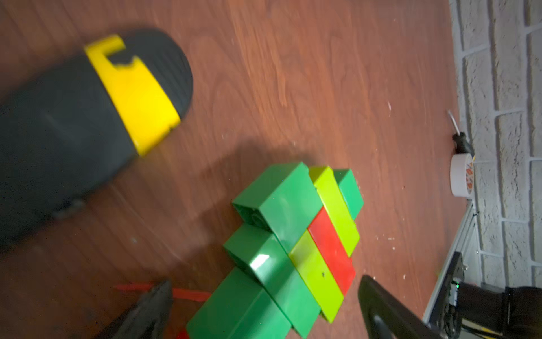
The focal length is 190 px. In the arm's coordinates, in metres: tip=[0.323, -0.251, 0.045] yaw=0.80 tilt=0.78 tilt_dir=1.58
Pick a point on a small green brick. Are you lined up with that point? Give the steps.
Small green brick: at (255, 250)
Spot straight below the gripper: (267, 282)
Gap right in the image ≈ -0.008 m
Gap up in the image ≈ 0.016 m
Image right, in the arm's axes = (cos(yaw), sin(yaw)) = (cos(0.80), sin(0.80)) = (0.697, 0.717)
Image up, in the arm's axes = (-sin(yaw), cos(yaw)) = (-0.717, 0.697)
Move = gap right · image right + gap up · image up = -0.008 · (0.697, 0.717) + 0.016 · (-0.717, 0.697) = (-0.017, 0.005) m
New position = tip + move = (0.323, -0.251) + (-0.017, 0.005) = (0.306, -0.246) m
Distance to move = √((-0.017)² + 0.005²) = 0.018 m
Lined up (within 0.02 m)? 0.018 < 0.02, so yes
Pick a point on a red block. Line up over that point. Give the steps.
Red block: at (322, 231)
Spot straight below the gripper: (267, 282)
Gap right in the image ≈ 0.036 m
Gap up in the image ≈ 0.020 m
Image right, in the arm's axes = (cos(yaw), sin(yaw)) = (cos(0.80), sin(0.80)) = (0.697, 0.717)
Image up, in the arm's axes = (-sin(yaw), cos(yaw)) = (-0.717, 0.697)
Move = gap right · image right + gap up · image up = 0.036 · (0.697, 0.717) + 0.020 · (-0.717, 0.697) = (0.011, 0.040) m
New position = tip + move = (0.323, -0.251) + (0.011, 0.040) = (0.334, -0.211) m
Distance to move = √(0.011² + 0.040²) = 0.041 m
Lined up already (within 0.02 m)? 0.041 ≥ 0.02, so no
